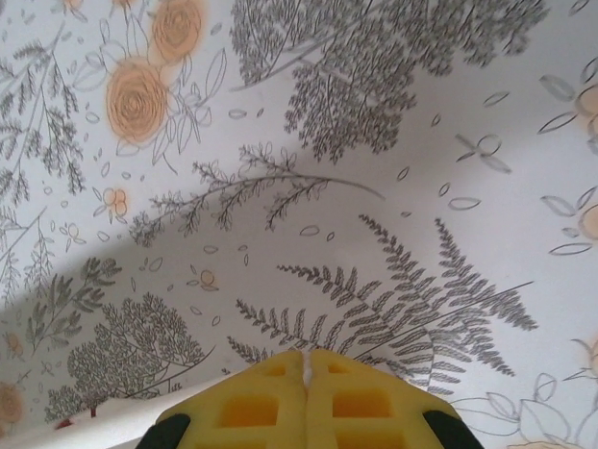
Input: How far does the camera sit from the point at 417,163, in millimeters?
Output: 136 millimeters, roughly.
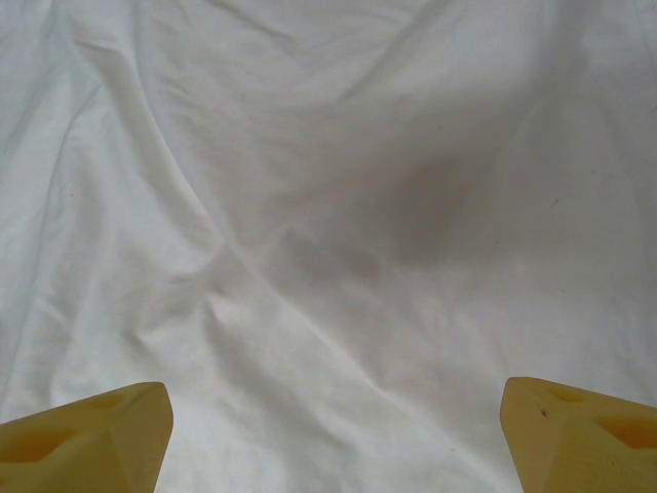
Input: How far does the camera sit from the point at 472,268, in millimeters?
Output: 199 millimeters, roughly.
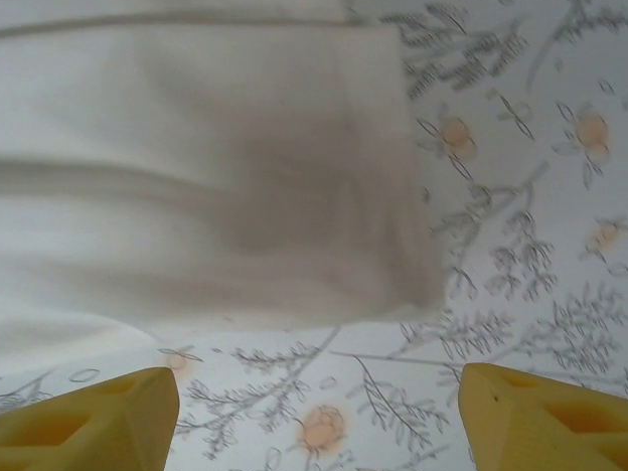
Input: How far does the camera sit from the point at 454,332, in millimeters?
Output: 165 millimeters, roughly.
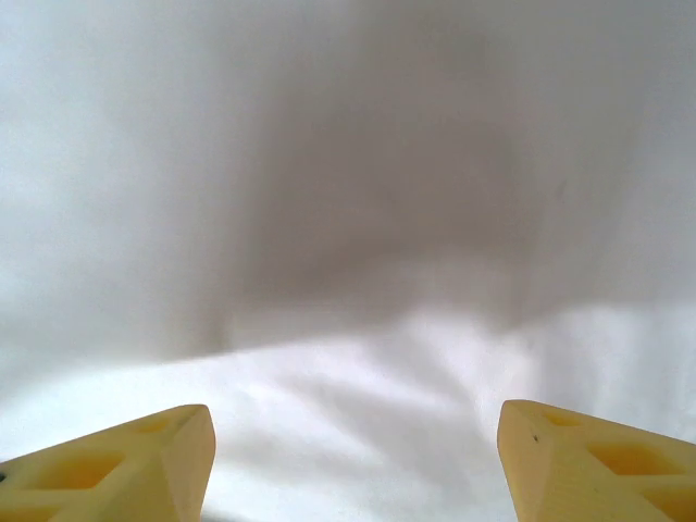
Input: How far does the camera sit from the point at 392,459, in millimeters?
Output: 133 millimeters, roughly.
